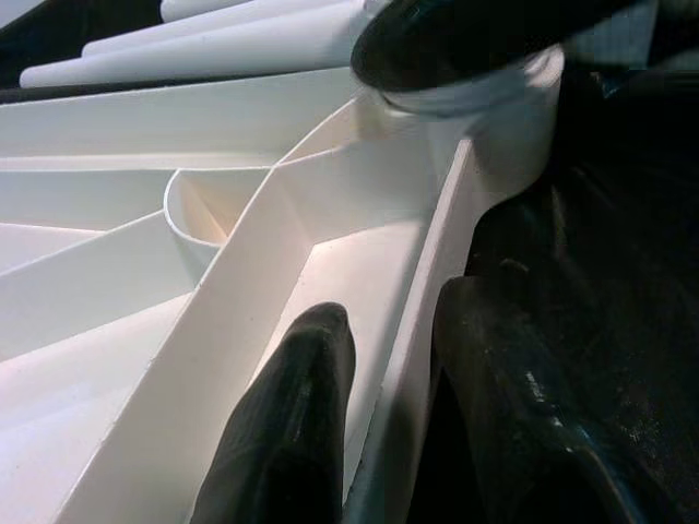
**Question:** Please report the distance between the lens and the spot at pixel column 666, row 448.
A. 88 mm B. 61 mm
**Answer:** A.

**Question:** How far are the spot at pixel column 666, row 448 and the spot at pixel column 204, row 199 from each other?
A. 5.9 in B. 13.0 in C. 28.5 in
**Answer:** A.

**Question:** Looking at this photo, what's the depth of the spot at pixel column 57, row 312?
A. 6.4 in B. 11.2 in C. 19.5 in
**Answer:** A.

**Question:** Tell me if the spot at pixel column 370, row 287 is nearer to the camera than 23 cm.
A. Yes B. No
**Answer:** A.

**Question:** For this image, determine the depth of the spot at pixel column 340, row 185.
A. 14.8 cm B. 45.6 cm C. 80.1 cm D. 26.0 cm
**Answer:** A.

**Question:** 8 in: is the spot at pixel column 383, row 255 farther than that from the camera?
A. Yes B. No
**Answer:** B.

